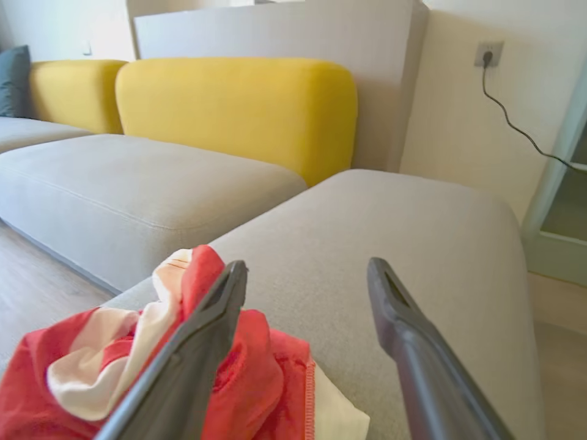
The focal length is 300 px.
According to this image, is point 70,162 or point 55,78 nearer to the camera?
point 70,162

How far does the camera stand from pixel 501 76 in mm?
1009

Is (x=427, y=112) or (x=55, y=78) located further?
(x=55, y=78)

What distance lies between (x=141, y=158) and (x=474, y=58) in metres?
1.162

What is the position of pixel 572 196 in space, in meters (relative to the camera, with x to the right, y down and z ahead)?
(1.013, -0.086, 1.041)

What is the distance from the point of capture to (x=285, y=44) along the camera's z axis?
44.45 inches

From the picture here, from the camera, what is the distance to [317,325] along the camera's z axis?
342 mm

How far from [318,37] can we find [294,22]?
0.366 ft

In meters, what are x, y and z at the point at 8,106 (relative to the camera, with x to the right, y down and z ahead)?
(-1.557, -0.623, 1.636)

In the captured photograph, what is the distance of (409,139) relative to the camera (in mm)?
1250

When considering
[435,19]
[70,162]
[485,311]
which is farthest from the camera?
[435,19]

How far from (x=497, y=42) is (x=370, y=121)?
0.489 m

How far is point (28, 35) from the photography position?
2041 millimetres

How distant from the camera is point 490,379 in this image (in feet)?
0.902

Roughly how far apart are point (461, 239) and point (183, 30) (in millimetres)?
1457

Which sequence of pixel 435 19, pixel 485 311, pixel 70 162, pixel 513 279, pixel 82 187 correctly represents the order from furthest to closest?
pixel 435 19
pixel 70 162
pixel 82 187
pixel 513 279
pixel 485 311

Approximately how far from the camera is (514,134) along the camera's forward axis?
105.8cm

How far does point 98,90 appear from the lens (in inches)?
54.44

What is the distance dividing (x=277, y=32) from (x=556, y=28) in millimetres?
919

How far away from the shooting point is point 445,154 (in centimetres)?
120.1

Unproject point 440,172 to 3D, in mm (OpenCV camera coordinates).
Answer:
(610, -199, 1233)

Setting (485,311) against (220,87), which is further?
(220,87)

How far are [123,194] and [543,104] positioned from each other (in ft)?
4.287
